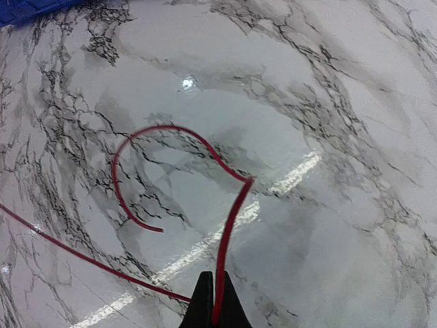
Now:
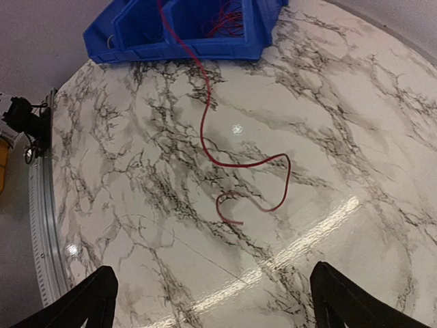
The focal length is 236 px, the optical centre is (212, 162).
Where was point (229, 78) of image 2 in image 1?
[140, 14]
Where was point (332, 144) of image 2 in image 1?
[315, 115]
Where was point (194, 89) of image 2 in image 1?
[91, 38]
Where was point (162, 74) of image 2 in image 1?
[60, 25]
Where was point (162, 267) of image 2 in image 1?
[67, 311]
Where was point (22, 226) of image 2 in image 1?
out of view
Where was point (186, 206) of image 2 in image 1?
[77, 228]
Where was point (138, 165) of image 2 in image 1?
[25, 161]
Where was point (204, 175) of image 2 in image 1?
[96, 177]
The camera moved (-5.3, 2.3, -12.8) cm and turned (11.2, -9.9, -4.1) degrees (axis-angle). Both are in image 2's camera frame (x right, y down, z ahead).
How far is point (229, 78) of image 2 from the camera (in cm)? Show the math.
Same point in image 1: (140, 14)
Lens distortion: too large to triangulate
Depth by eye ≈ 36.1 cm
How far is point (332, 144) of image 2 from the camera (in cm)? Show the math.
Same point in image 1: (315, 115)
Lens distortion: too large to triangulate
Depth by eye ≈ 25.6 cm
